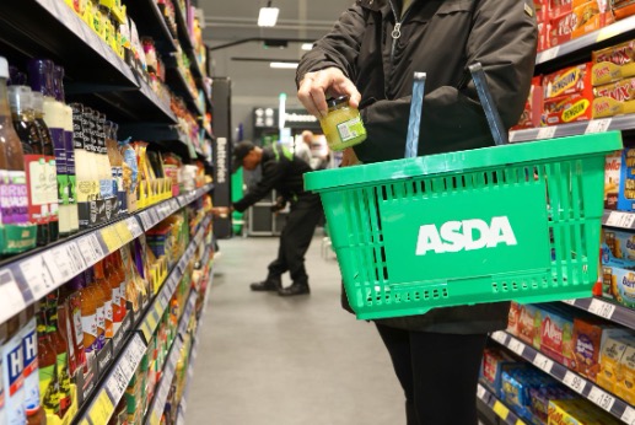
In real life, the glass bottle at (32,160) is about 0.23 m long.
Width-wise, the green shopping basket at (467,224) comes in at 0.42 m.
The longest measurement of the bottle on shelf at (57,132) is around 0.28 m.
Depth comparison of the packaged snack box at (612,179) and the glass bottle at (32,160): the farther is the packaged snack box.
